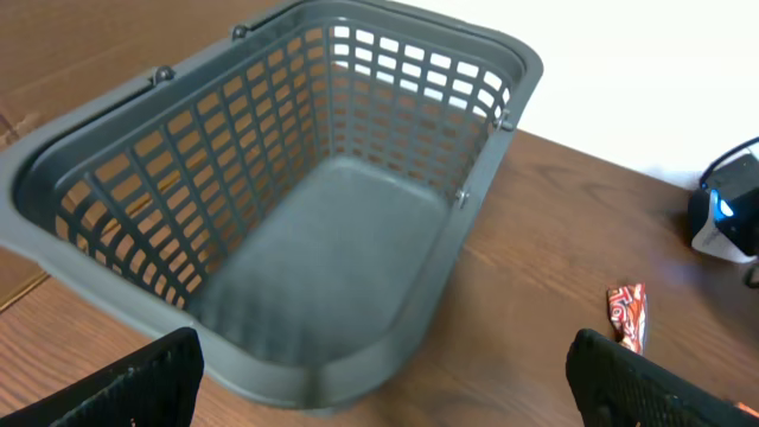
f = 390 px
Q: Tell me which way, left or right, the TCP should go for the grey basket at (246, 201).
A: Should be left.
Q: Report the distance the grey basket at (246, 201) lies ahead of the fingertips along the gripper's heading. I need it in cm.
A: Looks like 38 centimetres.
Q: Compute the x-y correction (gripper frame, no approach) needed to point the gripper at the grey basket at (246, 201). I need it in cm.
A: You'd move 18 centimetres left and 13 centimetres down.
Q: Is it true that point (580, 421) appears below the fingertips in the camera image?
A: Yes.
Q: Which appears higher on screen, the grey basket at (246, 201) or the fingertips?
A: The grey basket at (246, 201) is higher in the picture.
